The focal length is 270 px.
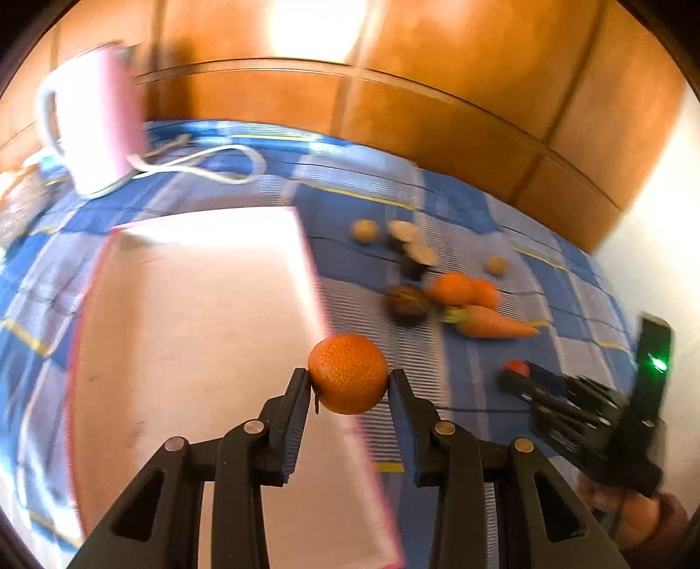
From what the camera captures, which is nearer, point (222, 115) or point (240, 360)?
point (240, 360)

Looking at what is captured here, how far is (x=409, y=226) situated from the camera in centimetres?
28.9

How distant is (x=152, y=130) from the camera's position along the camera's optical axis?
0.335 metres

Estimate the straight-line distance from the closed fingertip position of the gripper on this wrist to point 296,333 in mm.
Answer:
80

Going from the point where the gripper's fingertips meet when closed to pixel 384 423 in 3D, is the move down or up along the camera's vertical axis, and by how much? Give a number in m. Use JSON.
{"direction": "down", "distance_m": 0.048}

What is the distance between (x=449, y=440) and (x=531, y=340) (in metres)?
0.267

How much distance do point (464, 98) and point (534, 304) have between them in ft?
1.169

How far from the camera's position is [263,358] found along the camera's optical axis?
18.2cm

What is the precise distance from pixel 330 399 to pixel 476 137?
503mm

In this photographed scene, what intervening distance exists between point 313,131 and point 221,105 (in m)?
0.182

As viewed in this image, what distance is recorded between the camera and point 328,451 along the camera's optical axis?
0.153 m

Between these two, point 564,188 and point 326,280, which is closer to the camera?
point 326,280

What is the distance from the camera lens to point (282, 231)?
25.2cm

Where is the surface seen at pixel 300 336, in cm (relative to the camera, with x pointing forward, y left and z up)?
(19.9, 3.5, -2.4)

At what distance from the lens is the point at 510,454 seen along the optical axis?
59 mm

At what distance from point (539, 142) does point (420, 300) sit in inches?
18.25

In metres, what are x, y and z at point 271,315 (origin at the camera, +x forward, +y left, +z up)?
(0.204, 0.059, -0.009)

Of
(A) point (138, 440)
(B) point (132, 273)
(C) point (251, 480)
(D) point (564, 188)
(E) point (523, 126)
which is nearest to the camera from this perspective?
(C) point (251, 480)

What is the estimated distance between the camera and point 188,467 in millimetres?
58

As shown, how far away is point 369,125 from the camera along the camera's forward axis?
391 mm

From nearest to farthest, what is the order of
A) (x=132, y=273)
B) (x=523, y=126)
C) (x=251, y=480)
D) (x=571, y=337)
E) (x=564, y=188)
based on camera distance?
(x=251, y=480), (x=132, y=273), (x=571, y=337), (x=523, y=126), (x=564, y=188)

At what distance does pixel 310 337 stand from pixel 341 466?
0.096 m

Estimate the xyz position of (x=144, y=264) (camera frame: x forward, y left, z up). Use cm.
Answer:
(20.0, 19.3, 3.8)

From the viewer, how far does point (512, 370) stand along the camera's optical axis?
0.199 meters

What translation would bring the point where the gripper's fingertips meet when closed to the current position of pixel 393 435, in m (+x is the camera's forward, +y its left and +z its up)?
(0.039, -0.032, -0.056)

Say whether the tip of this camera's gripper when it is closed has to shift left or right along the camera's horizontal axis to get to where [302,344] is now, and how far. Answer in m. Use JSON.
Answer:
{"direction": "left", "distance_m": 0.033}

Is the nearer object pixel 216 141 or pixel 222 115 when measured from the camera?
pixel 222 115
